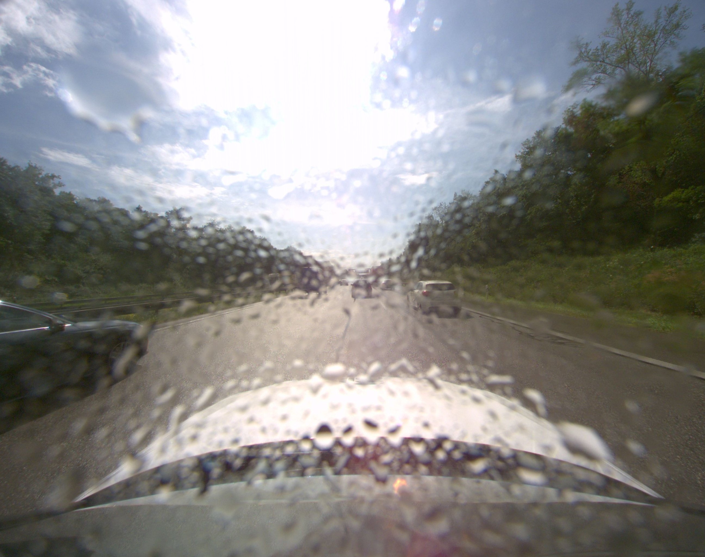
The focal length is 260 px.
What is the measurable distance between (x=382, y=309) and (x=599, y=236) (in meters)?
18.8

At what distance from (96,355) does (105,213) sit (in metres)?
56.6

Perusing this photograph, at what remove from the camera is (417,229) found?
72.1 m

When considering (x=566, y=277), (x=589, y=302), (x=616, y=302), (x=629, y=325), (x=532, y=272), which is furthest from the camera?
(x=532, y=272)

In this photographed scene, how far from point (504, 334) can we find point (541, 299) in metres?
12.0

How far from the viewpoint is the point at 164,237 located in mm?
47639

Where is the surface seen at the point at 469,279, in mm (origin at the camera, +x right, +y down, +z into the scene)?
(12631, 331, 29685)

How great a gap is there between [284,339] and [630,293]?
46.6 ft

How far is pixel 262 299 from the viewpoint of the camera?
19.8 m

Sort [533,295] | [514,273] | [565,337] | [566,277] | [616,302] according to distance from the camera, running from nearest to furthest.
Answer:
[565,337] < [616,302] < [566,277] < [533,295] < [514,273]

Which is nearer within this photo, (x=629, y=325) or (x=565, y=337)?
(x=565, y=337)

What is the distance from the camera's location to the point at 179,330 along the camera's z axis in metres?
8.33

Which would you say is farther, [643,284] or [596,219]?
[596,219]

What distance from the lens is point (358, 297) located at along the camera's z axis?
70.3 ft

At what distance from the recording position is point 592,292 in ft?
42.5

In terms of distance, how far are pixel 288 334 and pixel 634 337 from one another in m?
8.73

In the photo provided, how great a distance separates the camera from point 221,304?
48.3 feet

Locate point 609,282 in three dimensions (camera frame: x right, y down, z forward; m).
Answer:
(12.42, 0.26, 13.02)

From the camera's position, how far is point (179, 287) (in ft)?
149

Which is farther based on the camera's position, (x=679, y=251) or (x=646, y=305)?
(x=679, y=251)

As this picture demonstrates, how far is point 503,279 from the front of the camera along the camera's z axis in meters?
22.4

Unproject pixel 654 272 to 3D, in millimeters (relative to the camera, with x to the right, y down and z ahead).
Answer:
(12336, -172, 10952)

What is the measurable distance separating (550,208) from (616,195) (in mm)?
5512
